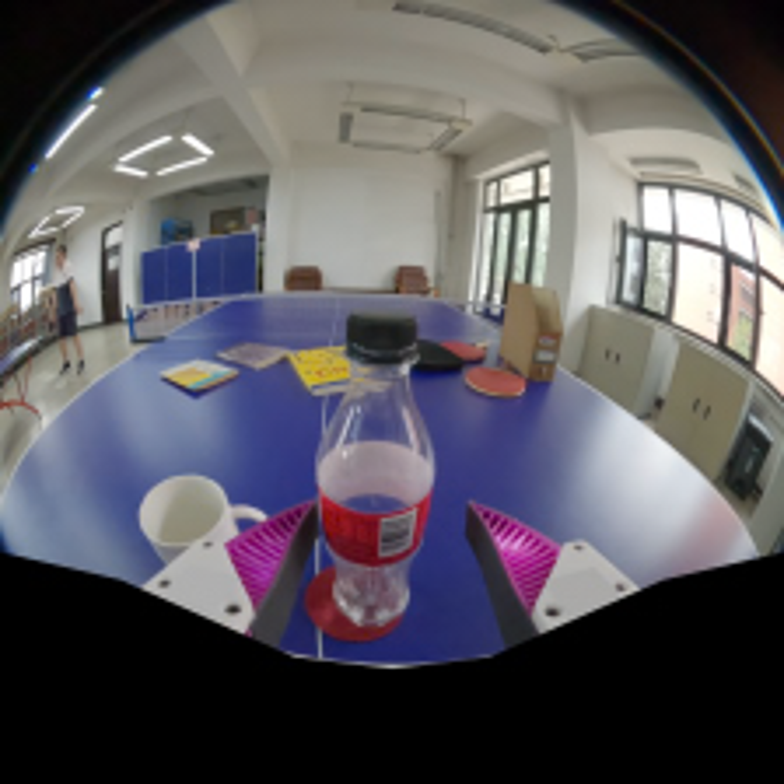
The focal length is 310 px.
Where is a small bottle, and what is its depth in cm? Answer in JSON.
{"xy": [372, 460], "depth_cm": 13.2}
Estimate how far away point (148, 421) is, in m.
0.45
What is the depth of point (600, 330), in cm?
259.3
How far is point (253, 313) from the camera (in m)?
1.42
